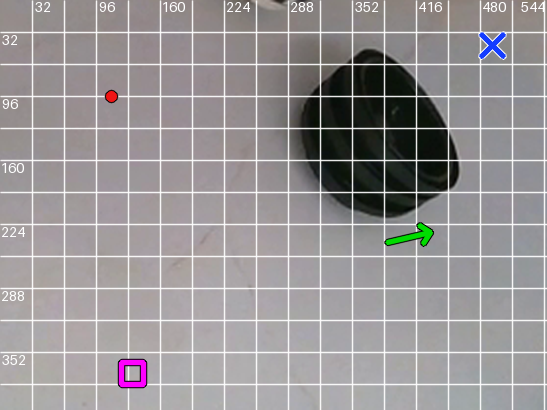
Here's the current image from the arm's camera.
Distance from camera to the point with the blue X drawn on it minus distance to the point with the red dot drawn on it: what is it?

About 195mm

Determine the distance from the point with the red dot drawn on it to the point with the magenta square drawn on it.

About 139mm

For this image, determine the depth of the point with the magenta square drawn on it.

About 352mm

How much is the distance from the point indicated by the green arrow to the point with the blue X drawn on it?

About 181mm

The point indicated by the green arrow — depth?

About 486mm

